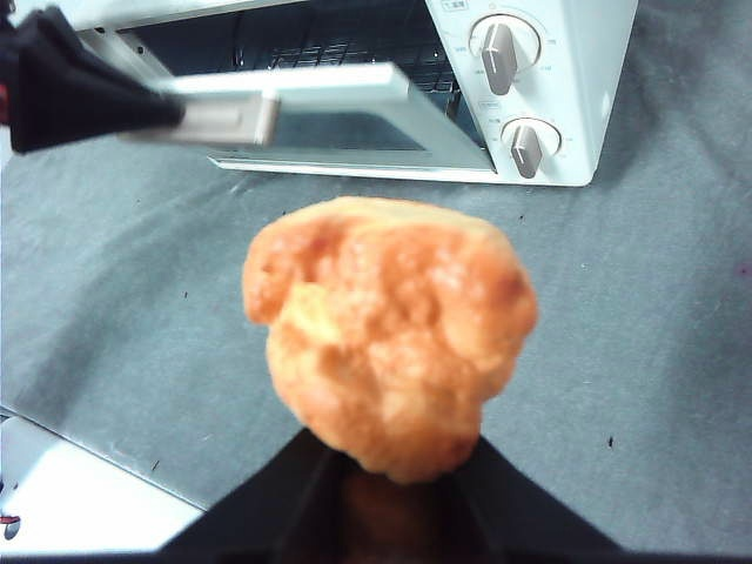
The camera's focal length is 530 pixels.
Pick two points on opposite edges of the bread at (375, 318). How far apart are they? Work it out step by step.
Physical span ≈ 4.9 cm
Endpoints: (248, 251), (503, 387)
Span in the image = √((503 − 248)² + (387 − 251)²) = 289 px
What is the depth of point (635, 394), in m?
0.315
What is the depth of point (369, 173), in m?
0.454
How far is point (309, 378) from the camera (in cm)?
8.0
